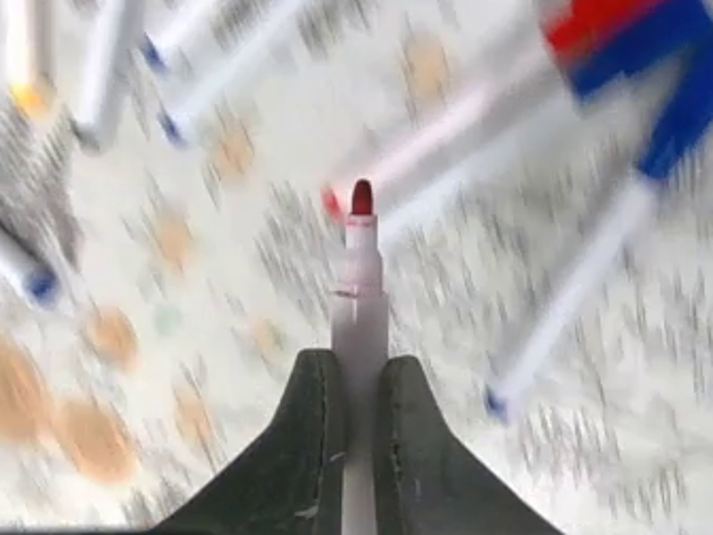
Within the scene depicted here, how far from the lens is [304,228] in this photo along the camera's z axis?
25.5 centimetres

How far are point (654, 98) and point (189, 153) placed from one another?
129 mm

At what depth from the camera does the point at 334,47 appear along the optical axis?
0.781 feet

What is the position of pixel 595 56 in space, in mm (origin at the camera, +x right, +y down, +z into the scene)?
(53, -47, 202)

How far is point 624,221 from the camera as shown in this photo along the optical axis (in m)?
0.218

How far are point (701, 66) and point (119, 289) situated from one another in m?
0.182

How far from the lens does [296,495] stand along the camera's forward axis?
0.288 feet

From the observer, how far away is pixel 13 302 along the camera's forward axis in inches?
12.13

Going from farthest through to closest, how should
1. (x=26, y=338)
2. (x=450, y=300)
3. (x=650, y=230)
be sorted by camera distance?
1. (x=26, y=338)
2. (x=450, y=300)
3. (x=650, y=230)

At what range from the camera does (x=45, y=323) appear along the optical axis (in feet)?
0.998

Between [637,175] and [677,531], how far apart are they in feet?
0.304

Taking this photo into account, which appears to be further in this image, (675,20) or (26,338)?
(26,338)

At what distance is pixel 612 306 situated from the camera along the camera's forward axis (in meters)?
0.225

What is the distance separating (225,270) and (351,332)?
138mm

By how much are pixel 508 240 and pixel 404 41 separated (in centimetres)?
5.7

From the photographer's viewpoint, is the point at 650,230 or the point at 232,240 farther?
the point at 232,240

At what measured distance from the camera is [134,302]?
0.287 m

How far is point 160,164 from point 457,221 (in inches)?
3.62

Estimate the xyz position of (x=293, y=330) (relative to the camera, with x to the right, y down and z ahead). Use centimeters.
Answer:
(-1.8, 1.8, 26.5)

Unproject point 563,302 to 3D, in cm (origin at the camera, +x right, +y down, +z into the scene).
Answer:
(5.2, 0.9, 22.9)

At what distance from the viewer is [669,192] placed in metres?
0.212

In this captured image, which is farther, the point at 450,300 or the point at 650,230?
the point at 450,300

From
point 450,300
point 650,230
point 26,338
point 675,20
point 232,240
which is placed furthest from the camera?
point 26,338
